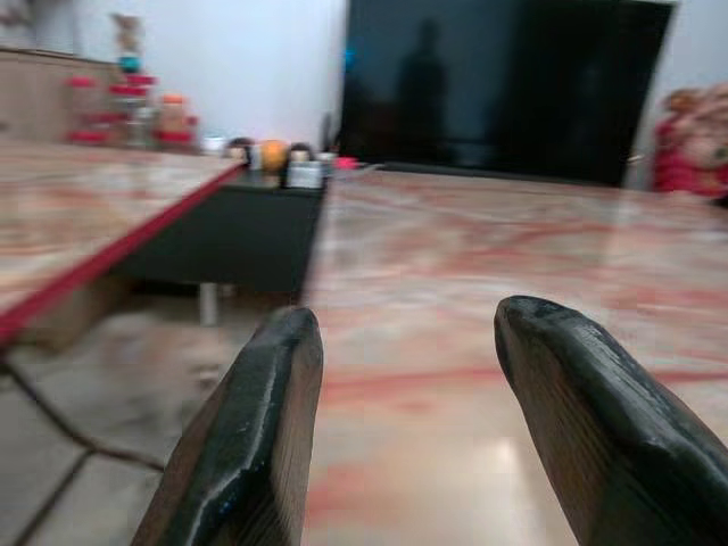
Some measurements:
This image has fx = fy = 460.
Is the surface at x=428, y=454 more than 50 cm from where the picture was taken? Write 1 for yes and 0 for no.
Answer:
0
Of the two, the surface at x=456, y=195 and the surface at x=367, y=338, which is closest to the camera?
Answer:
surface at x=367, y=338
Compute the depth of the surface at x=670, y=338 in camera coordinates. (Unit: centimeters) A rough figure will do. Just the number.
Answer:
34
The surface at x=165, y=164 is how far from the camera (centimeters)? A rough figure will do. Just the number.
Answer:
78
